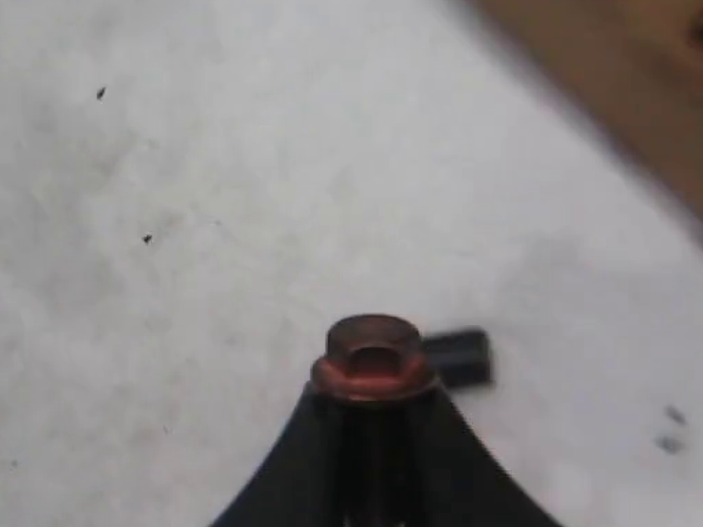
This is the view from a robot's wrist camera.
Operator: Where along the depth axis is the copper bolt at (368, 360), counting from the camera? Answer in a sentence.
Robot: I'd estimate 100 millimetres.
Operator: How far do you reckon the sleeve at (462, 354) is from the copper bolt at (368, 360)? Answer in a sentence.
Robot: They're about 136 millimetres apart.
Operator: What is the depth value of the sleeve at (462, 354)? Tell me briefly.
Robot: Estimated at 230 millimetres.
Operator: Give me the depth of point (325, 68). Tell me briefly.
Robot: 250 millimetres or so.
Operator: Give the depth of point (51, 129) relative to the camera. Tell me briefly.
Robot: Somewhere near 254 millimetres.
Operator: Is it point (442, 500) or point (509, 38) that's farther from the camera? Answer in a sentence.
Robot: That would be point (509, 38).
